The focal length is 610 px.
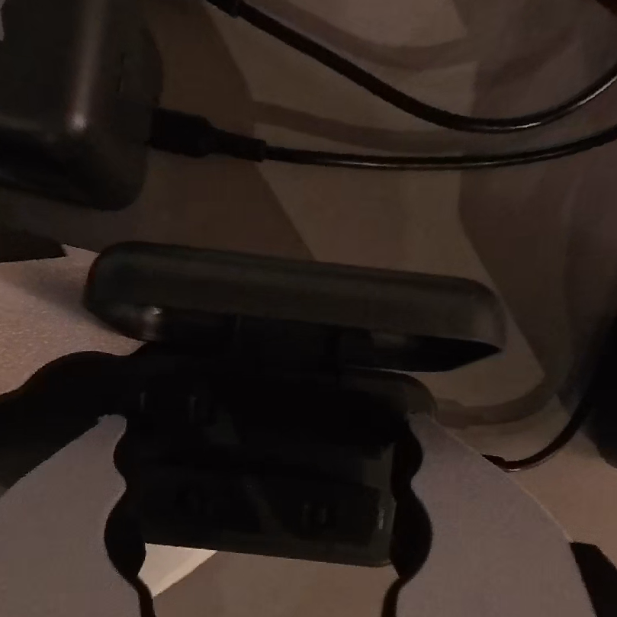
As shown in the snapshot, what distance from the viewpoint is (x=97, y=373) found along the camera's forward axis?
0.187 m

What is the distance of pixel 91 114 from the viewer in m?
0.139

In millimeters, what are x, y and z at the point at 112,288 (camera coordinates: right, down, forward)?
(-33, -2, 105)

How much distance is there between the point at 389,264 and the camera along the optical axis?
0.645ft

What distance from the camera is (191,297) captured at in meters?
0.104

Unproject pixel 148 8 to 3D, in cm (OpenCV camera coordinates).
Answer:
(-4.6, -7.9, 19.7)

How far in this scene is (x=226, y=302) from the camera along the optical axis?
10.5 cm

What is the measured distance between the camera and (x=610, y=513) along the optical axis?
7.72 inches

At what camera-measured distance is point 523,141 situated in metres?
0.202

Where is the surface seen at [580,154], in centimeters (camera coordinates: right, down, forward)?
(7.8, -4.0, 20.2)

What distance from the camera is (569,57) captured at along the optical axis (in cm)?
20.4

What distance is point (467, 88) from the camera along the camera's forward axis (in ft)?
0.661
